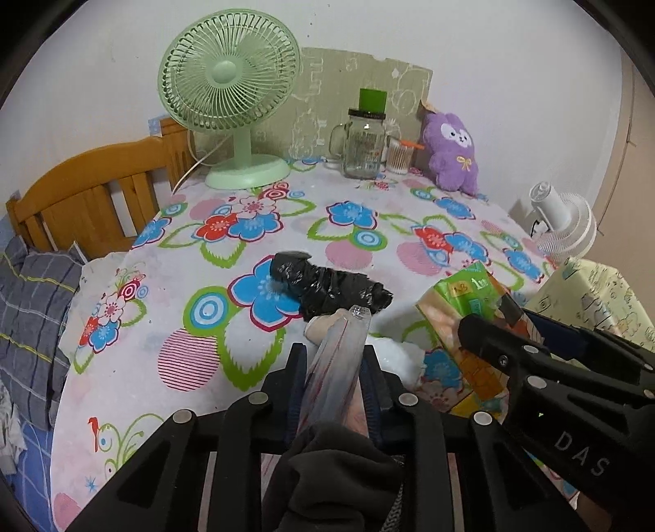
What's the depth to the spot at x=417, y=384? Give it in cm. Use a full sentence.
The spot at x=417, y=384 sits 17.9 centimeters from the camera.
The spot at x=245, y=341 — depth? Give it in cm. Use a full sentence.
The z-distance from the camera to the spot at x=245, y=341 is 19.6 centimeters.
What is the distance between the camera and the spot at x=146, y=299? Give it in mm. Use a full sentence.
Relative to the camera, the spot at x=146, y=299 sits at a depth of 213 millimeters.
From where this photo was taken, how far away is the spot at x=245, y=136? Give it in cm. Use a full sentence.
The distance between the lens and the spot at x=245, y=136 is 39.8 centimeters.
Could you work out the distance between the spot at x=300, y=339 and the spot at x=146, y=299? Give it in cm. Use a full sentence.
The distance separating the spot at x=300, y=339 and the spot at x=146, y=299 is roughly 17.1 centimeters.
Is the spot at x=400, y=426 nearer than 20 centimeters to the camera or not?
yes
